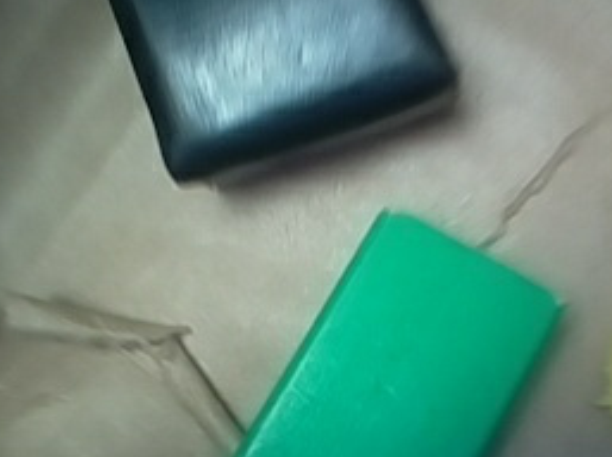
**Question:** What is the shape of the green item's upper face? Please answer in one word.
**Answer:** Rectangular

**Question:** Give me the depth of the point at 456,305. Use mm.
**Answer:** 110

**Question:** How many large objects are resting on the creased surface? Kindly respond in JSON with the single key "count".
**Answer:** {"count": 2}

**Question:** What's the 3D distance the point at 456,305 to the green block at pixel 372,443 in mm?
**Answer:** 22

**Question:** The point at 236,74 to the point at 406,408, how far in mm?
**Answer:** 52

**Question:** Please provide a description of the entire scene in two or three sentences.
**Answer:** A glossy, dark object with rounded edges lies at the top of the view, and a bright green, block-like object lies towards the bottom right. Both rest on a wrinkled, beige surface, and a small yellowish item is partly visible at the right edge. The image is somewhat blurred.

